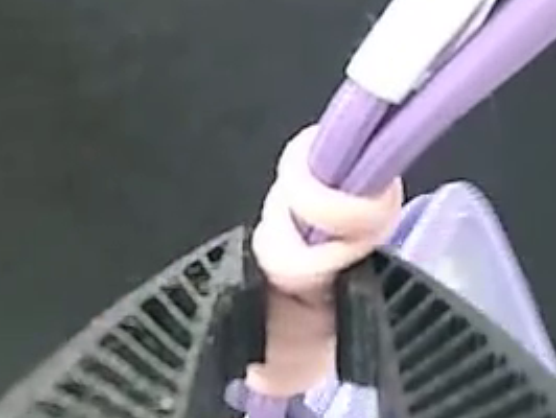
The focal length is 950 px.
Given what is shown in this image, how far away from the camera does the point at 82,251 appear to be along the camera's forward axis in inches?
16.26

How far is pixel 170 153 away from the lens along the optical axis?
43.6 cm

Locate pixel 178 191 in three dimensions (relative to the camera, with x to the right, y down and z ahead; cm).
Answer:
(-4.4, -0.8, 42.7)

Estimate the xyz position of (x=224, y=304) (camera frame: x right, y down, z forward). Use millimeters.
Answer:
(-6, 11, 116)

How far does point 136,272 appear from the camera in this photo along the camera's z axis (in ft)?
1.340

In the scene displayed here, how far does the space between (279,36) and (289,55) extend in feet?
0.041

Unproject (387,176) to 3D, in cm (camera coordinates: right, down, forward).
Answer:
(1.4, -0.4, 11.8)

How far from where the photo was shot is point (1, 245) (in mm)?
414

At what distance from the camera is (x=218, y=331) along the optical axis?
0.113 metres

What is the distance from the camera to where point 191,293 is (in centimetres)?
11.7

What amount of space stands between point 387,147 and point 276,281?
2.5 centimetres

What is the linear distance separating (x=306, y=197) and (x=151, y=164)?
12.62 inches

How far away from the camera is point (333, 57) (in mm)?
457

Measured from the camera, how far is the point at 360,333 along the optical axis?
0.117 m

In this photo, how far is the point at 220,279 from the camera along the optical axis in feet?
0.391

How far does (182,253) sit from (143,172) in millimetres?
46

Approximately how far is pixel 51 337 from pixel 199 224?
0.244 ft
